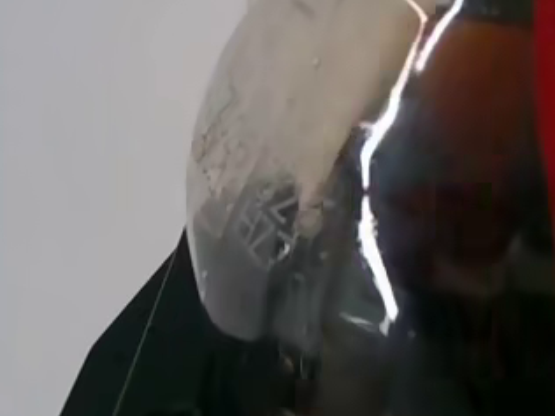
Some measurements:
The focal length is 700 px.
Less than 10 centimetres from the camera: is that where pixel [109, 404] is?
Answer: Yes.
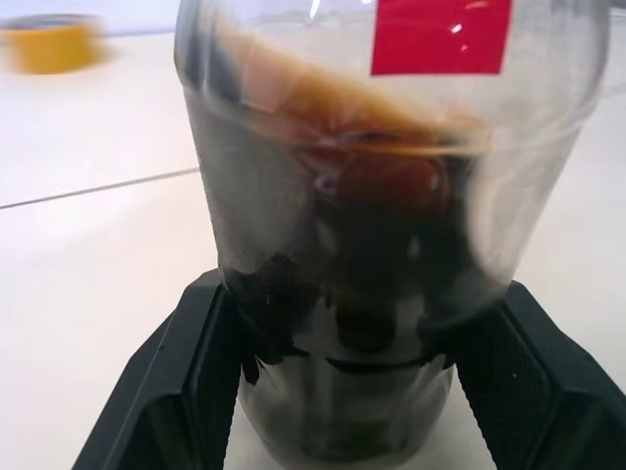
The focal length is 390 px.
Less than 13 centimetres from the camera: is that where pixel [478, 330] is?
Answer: Yes.
